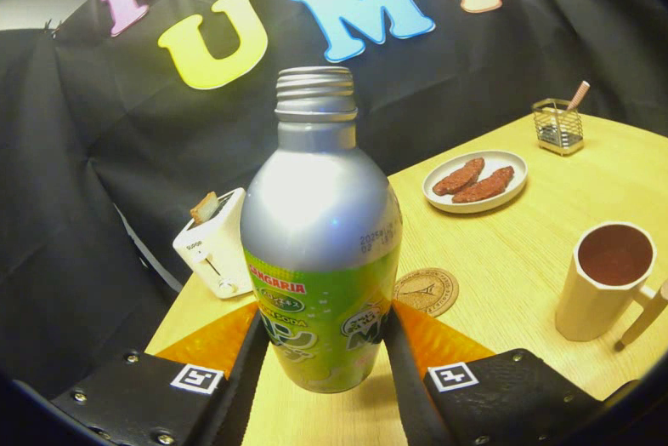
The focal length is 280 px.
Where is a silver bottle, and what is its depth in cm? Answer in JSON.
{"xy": [320, 222], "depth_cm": 8.3}
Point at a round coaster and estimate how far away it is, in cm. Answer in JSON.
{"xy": [426, 288], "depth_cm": 31.5}
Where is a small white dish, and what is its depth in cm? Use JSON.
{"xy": [498, 158], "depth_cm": 49.0}
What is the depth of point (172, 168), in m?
0.72
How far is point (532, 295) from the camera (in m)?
0.23
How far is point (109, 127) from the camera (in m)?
0.66
